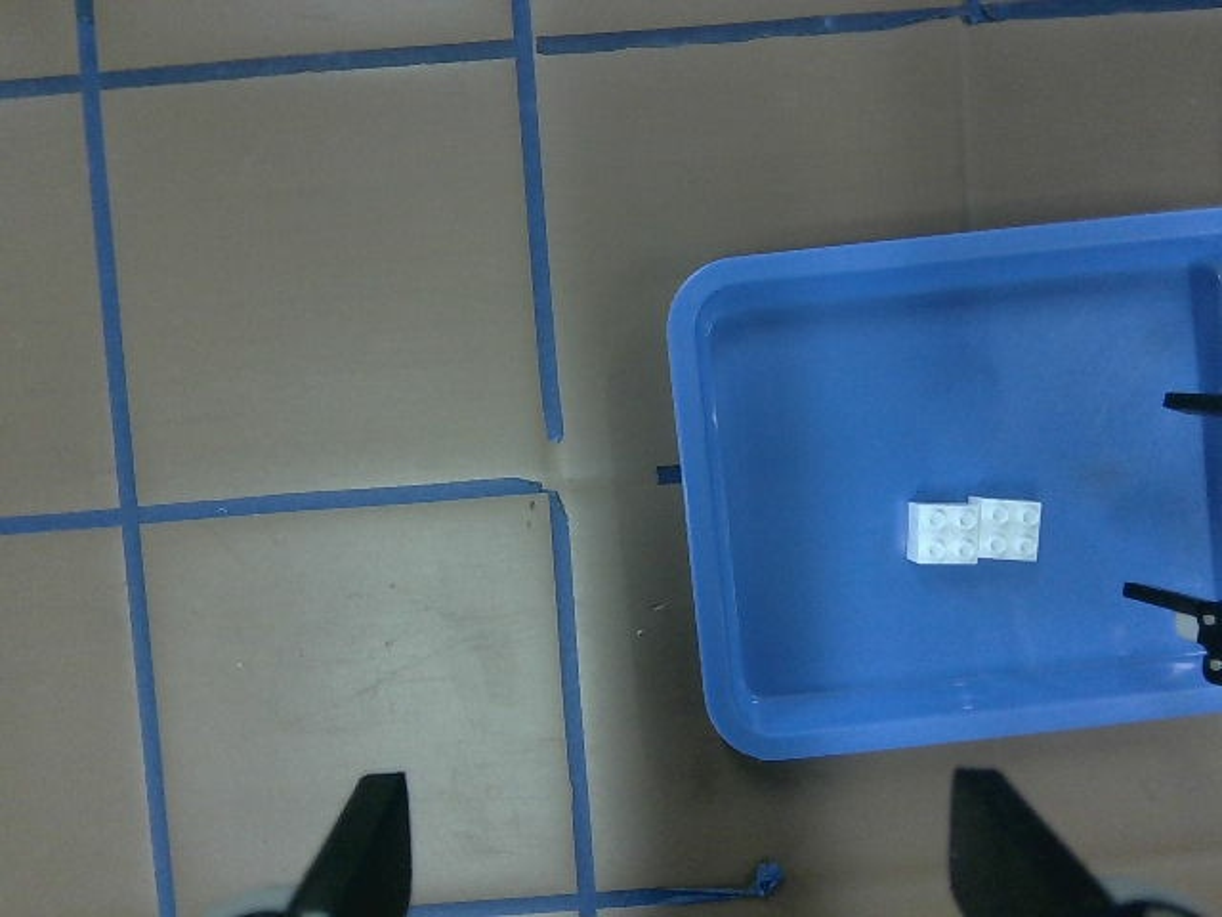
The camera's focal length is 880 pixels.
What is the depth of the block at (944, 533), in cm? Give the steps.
Real size ≈ 3.6 cm
Edge pixels: (907, 533), (976, 533)
Apparent size = 976 - 907 = 69 px
Distance = focal length * real size / apparent size = 880 * 3.6 / 69 = 45.9 cm
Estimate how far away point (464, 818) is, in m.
0.504
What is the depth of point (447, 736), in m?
0.502
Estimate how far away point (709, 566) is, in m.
0.457
